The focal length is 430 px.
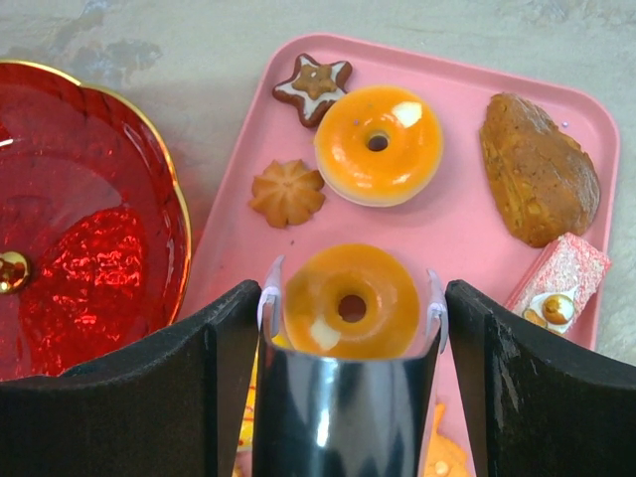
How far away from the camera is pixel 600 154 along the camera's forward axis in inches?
9.74

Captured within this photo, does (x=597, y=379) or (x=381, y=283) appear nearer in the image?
(x=597, y=379)

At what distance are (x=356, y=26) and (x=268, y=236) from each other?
0.158 m

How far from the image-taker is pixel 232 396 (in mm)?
117

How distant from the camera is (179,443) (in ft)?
0.276

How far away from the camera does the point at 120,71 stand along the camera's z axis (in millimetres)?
301

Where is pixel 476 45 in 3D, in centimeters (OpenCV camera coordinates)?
(10.6, -13.0, 28.1)

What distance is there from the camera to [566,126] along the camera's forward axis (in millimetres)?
256

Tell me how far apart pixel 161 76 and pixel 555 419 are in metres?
0.304

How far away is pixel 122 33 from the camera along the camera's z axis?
1.015 feet

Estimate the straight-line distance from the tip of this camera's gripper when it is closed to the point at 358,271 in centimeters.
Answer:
7.0

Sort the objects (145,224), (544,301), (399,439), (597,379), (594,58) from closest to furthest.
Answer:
(597,379)
(399,439)
(544,301)
(145,224)
(594,58)

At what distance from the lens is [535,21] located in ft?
0.925

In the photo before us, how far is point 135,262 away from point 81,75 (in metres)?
0.147

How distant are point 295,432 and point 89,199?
0.718 feet

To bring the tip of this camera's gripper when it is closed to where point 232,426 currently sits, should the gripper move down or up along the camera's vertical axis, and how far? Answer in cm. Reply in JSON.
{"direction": "down", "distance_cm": 3.3}

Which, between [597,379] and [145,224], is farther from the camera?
[145,224]

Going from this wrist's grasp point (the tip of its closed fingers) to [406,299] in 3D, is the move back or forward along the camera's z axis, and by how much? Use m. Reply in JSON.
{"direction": "forward", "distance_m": 0.062}

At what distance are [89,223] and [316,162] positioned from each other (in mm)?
137

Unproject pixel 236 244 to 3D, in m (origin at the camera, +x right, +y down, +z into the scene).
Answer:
(-0.047, 0.004, 0.257)

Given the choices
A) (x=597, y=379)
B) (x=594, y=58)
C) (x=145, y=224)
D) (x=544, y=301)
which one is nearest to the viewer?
(x=597, y=379)

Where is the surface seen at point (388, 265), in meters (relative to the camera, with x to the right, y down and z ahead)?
(0.036, 0.014, 0.218)

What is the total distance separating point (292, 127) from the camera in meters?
0.274

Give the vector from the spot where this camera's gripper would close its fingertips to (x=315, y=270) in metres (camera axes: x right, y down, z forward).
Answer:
(-0.013, -0.001, 0.070)

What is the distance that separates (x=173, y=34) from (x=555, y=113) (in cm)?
25.9

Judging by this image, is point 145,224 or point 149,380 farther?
point 145,224

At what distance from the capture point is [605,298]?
0.229 m
